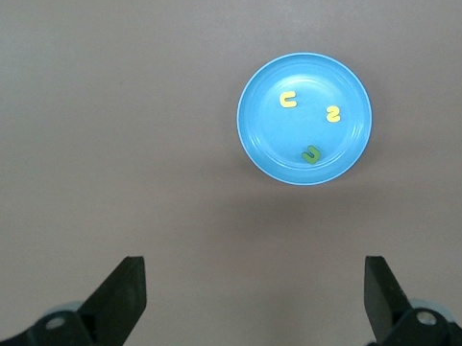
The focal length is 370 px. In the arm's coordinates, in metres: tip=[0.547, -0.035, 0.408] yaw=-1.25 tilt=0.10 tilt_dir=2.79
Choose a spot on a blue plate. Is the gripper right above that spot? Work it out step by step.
Blue plate: pixel (305, 119)
Spot straight below the gripper: (289, 120)
Offset right in the image ~ 0.024 m
Offset up in the image ~ 0.000 m
Image right, in the arm's axes = (cos(yaw), sin(yaw)) = (cos(-1.25), sin(-1.25)) = (0.315, -0.949)
Image up, in the arm's axes = (-sin(yaw), cos(yaw)) = (0.949, 0.315)
Move = offset right * image right + offset up * image up = 0.024 * (0.315, -0.949) + 0.000 * (0.949, 0.315) = (0.008, -0.023) m
Goal = tip + move = (0.547, -0.035) + (0.008, -0.023) = (0.555, -0.058) m
Distance to move = sqrt(0.008**2 + (-0.023)**2) = 0.024 m
Lined up (within 0.02 m)? 0.024 >= 0.02, so no
